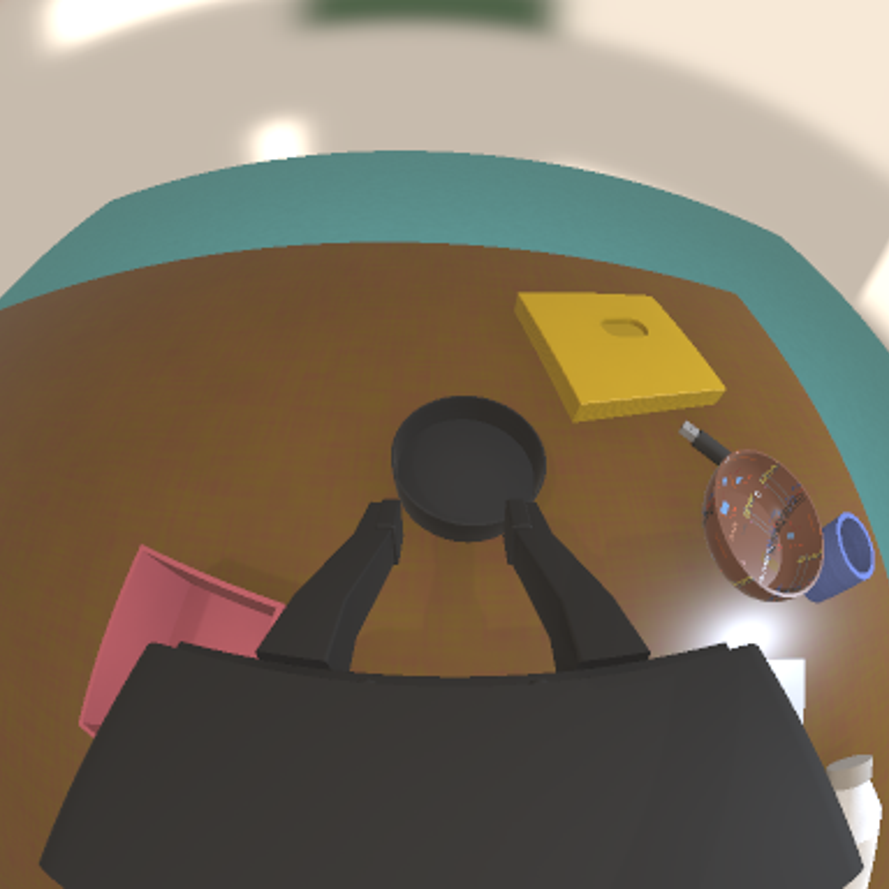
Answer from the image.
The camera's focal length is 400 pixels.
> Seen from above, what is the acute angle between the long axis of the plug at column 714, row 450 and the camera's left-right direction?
43°
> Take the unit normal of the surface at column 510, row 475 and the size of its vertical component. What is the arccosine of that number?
0°
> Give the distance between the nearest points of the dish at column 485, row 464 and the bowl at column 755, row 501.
92 mm
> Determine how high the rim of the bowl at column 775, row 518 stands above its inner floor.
27 mm
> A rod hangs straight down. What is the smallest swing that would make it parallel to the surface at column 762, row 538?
90°
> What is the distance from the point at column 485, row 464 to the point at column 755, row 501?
183 mm
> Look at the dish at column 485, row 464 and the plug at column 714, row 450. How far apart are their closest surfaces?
111 mm
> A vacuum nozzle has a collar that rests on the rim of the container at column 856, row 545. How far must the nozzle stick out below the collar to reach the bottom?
35 mm
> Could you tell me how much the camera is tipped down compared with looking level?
54°
